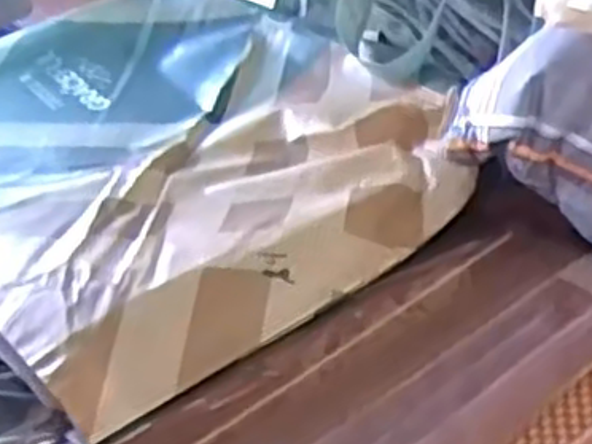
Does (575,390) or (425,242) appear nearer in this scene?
(575,390)

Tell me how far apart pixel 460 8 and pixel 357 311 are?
0.299 metres

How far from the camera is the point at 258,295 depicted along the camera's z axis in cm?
65.3

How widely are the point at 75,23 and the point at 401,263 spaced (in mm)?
540

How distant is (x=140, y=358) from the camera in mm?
611

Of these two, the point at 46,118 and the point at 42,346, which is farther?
the point at 46,118

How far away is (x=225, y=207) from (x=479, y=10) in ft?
0.901

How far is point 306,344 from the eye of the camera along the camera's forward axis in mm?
645

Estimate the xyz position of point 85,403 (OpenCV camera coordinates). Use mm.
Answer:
(-123, 106, 586)

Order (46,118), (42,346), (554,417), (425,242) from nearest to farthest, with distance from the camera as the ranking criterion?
(554,417), (42,346), (425,242), (46,118)

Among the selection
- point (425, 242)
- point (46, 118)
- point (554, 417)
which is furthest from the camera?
point (46, 118)

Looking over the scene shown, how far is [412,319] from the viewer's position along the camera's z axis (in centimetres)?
65.9

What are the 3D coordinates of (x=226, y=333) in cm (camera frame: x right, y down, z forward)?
(-4.4, 7.1, 63.3)

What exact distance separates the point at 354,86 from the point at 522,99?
0.224 meters

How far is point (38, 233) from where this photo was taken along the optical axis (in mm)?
731

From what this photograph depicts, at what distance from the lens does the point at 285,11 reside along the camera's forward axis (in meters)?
1.019

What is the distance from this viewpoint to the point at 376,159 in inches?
29.71

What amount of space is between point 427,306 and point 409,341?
34 millimetres

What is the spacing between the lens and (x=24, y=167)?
32.53 inches

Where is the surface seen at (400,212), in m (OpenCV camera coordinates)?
(0.075, -0.007, 0.715)

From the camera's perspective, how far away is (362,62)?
0.867 metres

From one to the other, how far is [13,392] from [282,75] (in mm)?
388

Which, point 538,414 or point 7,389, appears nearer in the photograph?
point 538,414
